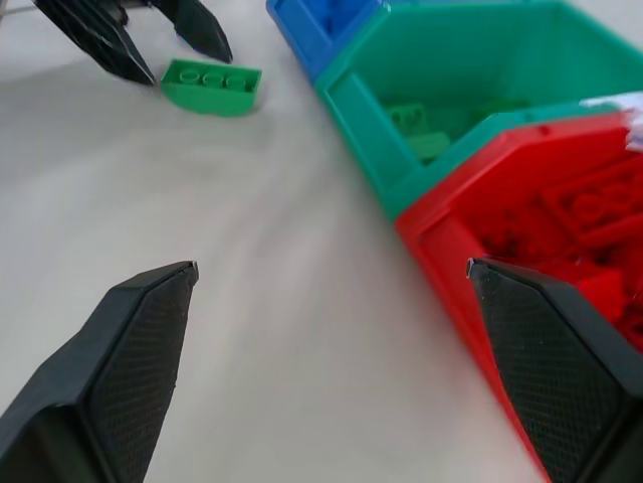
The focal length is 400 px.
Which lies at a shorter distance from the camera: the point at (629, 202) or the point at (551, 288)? the point at (551, 288)
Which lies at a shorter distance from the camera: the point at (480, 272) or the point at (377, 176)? the point at (480, 272)
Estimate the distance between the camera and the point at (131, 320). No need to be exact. 7 cm
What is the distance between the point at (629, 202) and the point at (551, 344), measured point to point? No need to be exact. 17 cm
